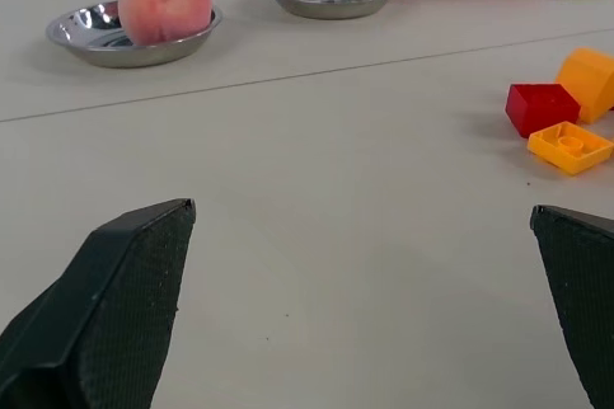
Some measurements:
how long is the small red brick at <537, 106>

41 mm.

